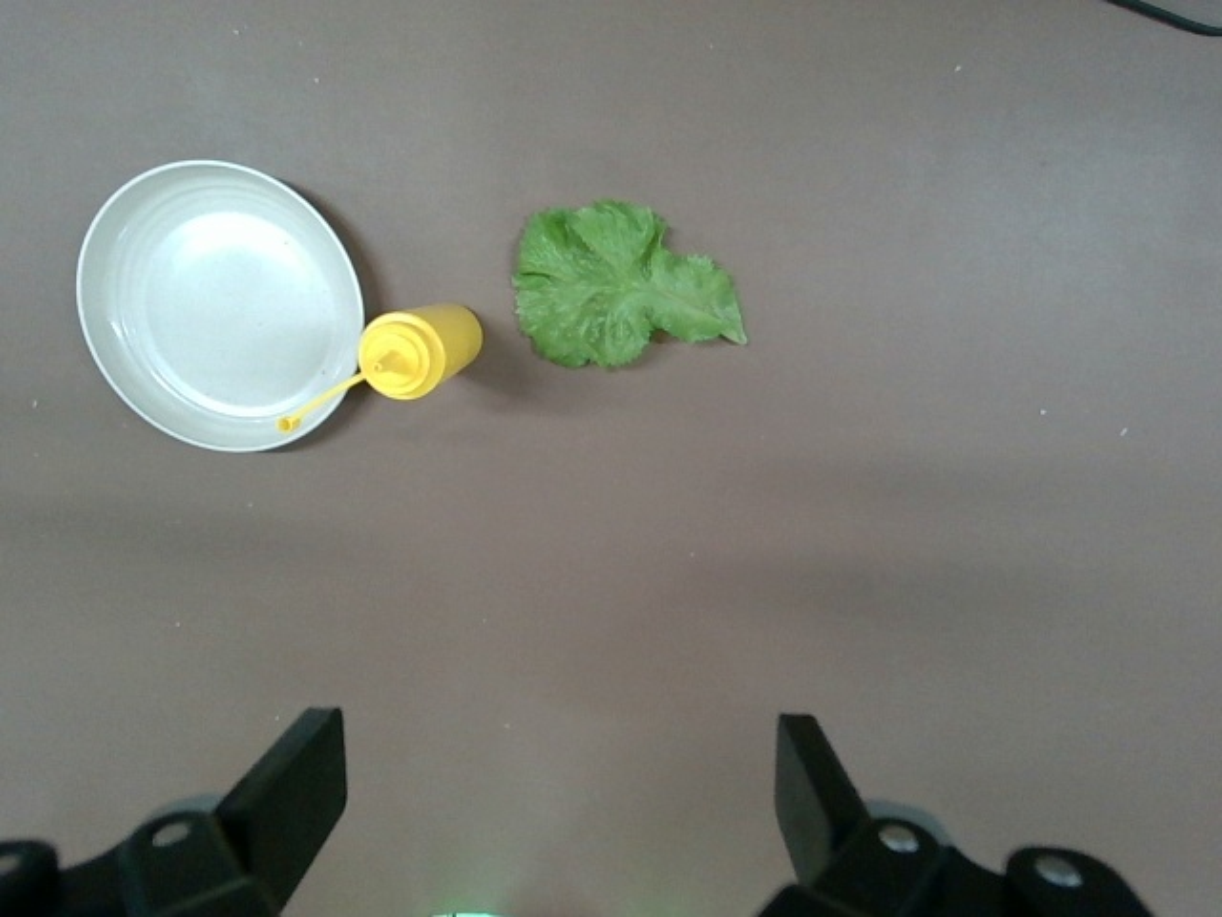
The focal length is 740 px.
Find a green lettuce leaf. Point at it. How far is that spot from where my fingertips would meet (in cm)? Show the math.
Where the fingertips would meet: at (567, 730), depth ≈ 16.4 cm
Green lettuce leaf: at (600, 285), depth ≈ 51.5 cm
Ahead = object depth - fingertip depth = 51.5 - 16.4 = 35.1 cm
Right of the fingertips ≈ 0.0 cm
Down from the fingertips ≈ -18.2 cm
Total distance = √(ahead² + right² + down²) = √(35.1² + 0.0² + (-18.2)²) = 39.5 cm
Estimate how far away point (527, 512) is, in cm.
56.8
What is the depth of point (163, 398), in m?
0.531
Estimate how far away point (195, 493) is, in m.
0.565
